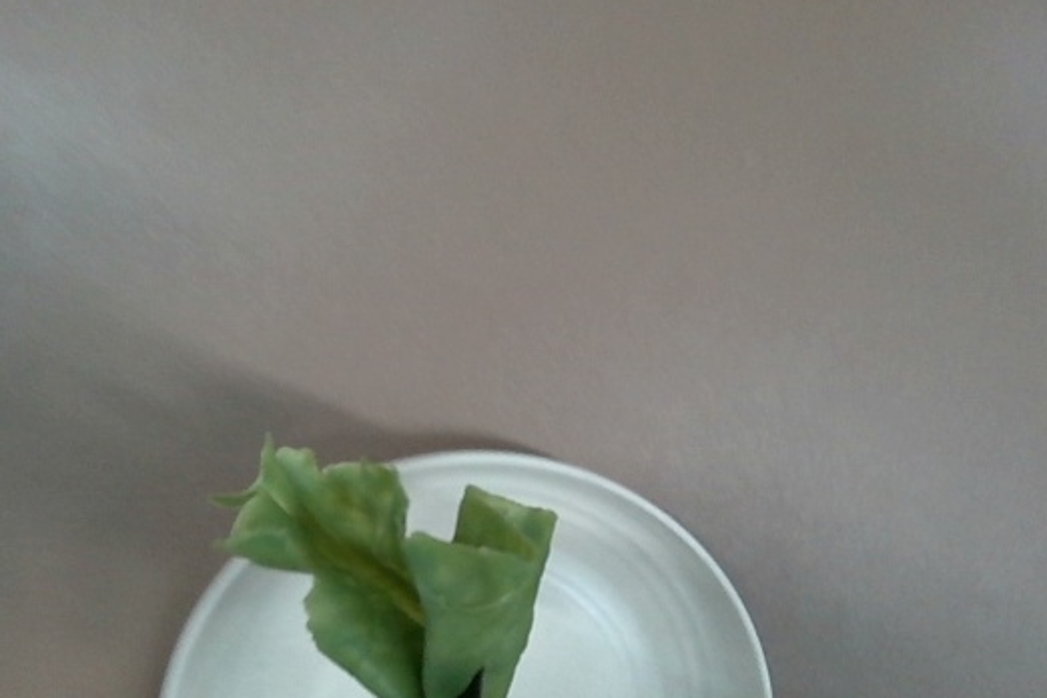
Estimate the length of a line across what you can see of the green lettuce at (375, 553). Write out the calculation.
Real span: about 3.5 cm
Opposite edges: (347, 670), (396, 473)
Span in the image = sqrt((396 - 347)^2 + (670 - 473)^2) = 203 px
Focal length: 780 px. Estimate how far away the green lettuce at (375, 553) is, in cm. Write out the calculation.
Depth = focal length * real span / span in the image = 780 * 3.5 / 203 = 13.4 cm
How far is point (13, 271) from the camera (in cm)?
24.5
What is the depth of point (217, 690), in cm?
25.5
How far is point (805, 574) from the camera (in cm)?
27.9
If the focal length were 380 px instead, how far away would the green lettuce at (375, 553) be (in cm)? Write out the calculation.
Depth = focal length * real span / span in the image = 380 * 3.5 / 203 = 6.6 cm
